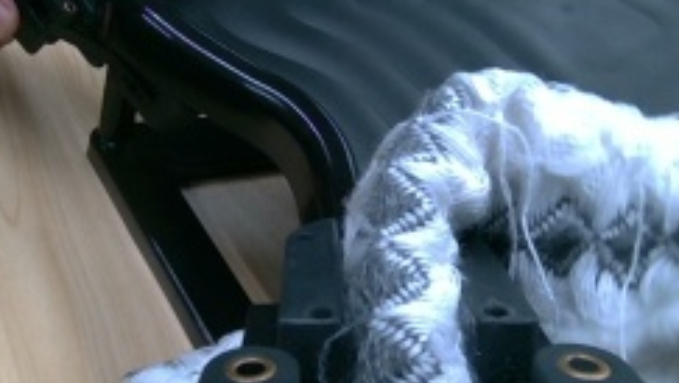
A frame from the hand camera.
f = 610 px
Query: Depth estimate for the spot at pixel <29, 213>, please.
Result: 10.5 in.
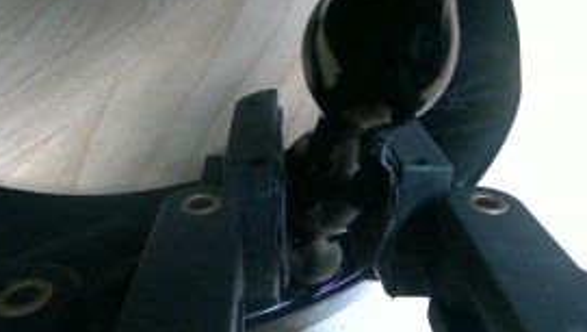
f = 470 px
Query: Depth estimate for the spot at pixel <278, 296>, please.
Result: 3.9 in.
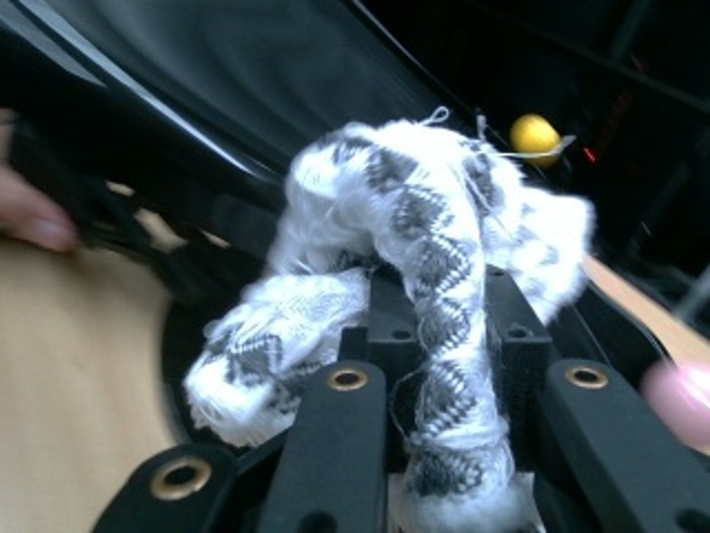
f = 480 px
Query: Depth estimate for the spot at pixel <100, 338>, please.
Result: 11.6 in.
